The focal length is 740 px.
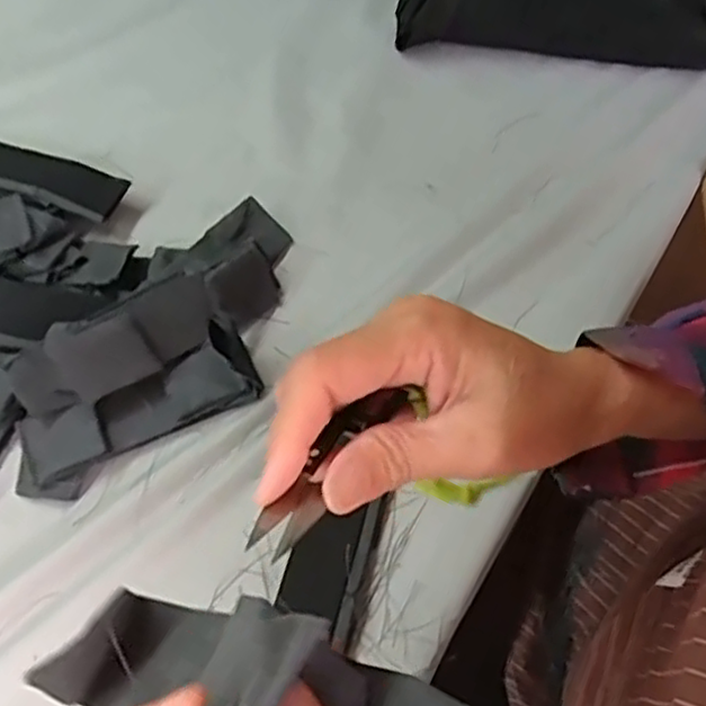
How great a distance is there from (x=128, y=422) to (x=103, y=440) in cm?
2.1

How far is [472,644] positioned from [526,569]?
63 mm

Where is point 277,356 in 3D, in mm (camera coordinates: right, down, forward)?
(-51, 3, 544)

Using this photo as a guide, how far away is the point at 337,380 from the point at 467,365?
0.043 meters

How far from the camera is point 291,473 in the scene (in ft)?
0.755

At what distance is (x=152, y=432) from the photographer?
20.67 inches

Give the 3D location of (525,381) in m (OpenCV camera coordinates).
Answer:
(0.057, 0.009, 0.240)

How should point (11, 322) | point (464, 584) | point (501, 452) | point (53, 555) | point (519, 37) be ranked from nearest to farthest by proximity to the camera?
point (501, 452) → point (464, 584) → point (53, 555) → point (11, 322) → point (519, 37)

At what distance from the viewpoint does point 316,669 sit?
24.0cm

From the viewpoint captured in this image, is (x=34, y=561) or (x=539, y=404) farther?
(x=34, y=561)

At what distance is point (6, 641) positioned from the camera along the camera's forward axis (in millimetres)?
484

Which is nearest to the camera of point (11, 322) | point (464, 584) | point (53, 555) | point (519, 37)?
point (464, 584)

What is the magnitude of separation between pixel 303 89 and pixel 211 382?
0.908 feet

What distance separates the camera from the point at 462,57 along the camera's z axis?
2.073 feet

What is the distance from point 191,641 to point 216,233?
33.3cm

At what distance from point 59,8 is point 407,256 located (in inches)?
17.16

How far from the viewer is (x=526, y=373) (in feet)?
0.792

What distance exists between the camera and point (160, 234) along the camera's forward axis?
1.942 ft

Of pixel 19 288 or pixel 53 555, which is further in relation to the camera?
pixel 19 288

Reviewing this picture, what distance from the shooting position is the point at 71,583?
0.492 m

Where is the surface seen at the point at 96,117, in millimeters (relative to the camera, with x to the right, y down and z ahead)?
(-217, -203, 680)

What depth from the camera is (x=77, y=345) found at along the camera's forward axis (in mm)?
512

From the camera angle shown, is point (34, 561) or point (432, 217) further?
point (432, 217)
